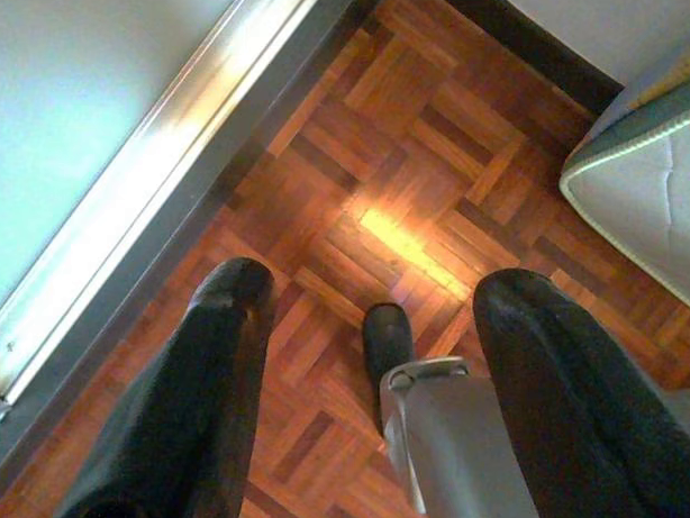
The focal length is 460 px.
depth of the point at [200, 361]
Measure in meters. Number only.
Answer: 0.065
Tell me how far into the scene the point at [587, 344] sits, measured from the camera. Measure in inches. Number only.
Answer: 2.7
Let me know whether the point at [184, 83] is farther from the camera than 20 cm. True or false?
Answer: true
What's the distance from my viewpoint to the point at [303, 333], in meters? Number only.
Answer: 0.643
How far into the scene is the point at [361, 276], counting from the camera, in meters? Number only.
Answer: 0.649
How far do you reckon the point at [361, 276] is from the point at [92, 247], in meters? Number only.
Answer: 0.340
